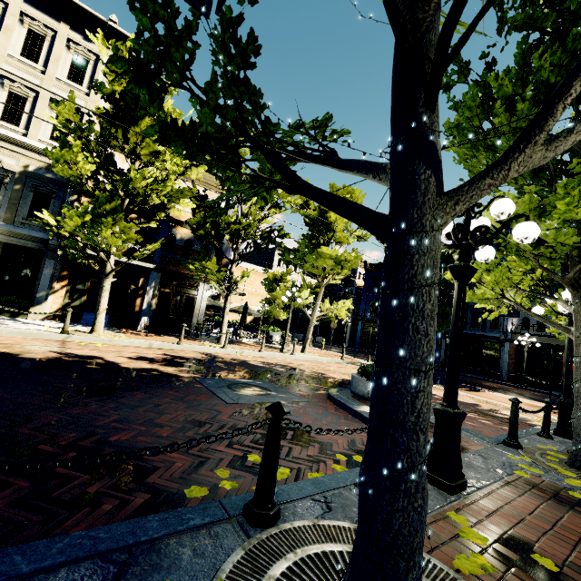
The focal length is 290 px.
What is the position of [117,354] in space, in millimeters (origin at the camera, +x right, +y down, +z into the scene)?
(-5135, 1900, 8625)

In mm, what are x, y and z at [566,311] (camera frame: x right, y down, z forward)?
(6378, 492, 6703)

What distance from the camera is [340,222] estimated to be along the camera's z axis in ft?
50.9

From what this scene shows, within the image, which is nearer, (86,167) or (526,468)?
(526,468)

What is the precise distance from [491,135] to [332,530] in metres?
6.66

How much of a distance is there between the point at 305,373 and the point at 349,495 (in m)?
8.14

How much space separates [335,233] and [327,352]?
10069mm

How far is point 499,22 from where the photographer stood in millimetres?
3605

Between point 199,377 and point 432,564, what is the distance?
248 inches

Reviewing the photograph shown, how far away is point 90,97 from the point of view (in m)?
13.7

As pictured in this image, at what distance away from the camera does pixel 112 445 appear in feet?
10.9

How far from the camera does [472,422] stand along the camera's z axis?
24.2ft

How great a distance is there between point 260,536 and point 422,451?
4.65 feet

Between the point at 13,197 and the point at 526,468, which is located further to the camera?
the point at 13,197

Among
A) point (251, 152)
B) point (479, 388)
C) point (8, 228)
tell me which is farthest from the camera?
point (479, 388)

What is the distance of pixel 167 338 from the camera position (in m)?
14.0

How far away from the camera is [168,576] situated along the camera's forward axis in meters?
1.67

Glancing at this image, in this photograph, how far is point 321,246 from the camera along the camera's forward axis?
15.2 meters

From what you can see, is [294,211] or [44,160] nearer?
[44,160]

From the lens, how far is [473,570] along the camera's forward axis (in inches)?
81.9

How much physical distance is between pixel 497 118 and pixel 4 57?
18.1m

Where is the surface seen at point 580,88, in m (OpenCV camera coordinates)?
(1.20, -0.83, 1.20)

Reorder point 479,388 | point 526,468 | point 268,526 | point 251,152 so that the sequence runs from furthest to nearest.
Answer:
1. point 479,388
2. point 526,468
3. point 251,152
4. point 268,526
